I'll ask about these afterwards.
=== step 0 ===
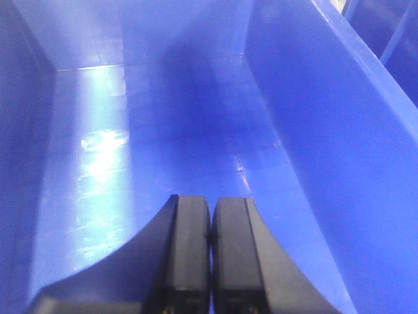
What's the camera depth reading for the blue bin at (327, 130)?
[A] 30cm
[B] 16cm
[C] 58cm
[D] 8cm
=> A
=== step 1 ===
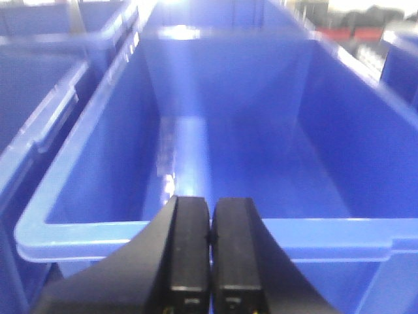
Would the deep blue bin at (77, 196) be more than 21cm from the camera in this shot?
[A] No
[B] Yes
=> B
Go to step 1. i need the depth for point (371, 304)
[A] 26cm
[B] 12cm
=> A
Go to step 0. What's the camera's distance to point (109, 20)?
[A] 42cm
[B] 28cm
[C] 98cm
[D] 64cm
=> A
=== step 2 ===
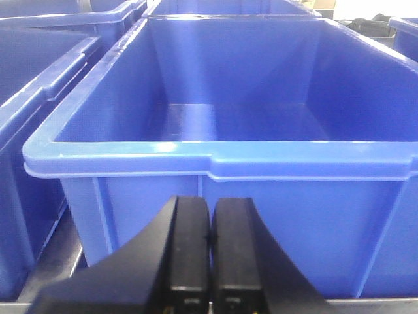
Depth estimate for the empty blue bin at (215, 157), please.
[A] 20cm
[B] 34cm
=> A
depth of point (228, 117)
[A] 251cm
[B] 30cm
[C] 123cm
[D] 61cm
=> D
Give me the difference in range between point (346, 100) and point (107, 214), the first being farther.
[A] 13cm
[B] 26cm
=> B
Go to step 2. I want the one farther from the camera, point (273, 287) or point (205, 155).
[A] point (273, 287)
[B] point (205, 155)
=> B
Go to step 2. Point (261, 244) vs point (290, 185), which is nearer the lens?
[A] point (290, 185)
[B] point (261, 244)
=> B
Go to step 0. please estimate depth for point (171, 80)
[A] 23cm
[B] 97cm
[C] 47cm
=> C
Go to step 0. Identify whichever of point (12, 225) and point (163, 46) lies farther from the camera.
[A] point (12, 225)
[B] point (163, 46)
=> B
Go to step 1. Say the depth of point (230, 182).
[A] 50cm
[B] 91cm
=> A
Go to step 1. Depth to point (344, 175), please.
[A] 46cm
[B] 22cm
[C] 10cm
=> A
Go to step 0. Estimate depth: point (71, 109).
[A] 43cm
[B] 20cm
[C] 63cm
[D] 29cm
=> A
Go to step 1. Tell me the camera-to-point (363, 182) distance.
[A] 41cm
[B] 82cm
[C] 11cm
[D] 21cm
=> A
